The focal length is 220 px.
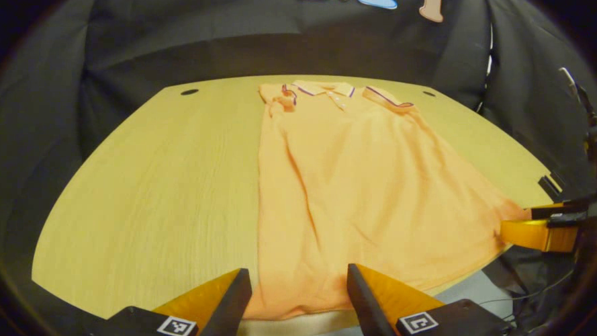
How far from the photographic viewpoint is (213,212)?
20.6 cm

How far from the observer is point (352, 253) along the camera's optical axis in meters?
0.17

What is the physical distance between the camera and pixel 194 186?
0.24 meters

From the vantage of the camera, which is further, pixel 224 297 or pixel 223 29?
pixel 223 29

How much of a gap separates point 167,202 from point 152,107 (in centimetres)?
44.2

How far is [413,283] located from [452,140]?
381 millimetres

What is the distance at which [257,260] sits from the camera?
16.6 cm

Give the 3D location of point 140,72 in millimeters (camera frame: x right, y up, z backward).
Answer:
(-620, 438, -594)

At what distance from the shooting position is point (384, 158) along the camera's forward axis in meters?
0.30

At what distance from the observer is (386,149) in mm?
318

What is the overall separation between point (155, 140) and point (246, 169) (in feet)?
0.69

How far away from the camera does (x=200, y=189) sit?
233 millimetres

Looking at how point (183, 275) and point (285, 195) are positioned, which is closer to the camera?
point (183, 275)

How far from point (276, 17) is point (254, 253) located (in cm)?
79.8

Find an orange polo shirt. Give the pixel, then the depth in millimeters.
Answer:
(356, 199), 231 millimeters

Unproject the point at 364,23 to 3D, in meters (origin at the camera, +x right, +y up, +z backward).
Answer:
(0.247, 0.625, -0.608)

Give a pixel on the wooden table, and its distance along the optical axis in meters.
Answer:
[150, 199], 0.213 meters

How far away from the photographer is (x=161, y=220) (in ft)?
0.62

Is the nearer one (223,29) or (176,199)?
(176,199)
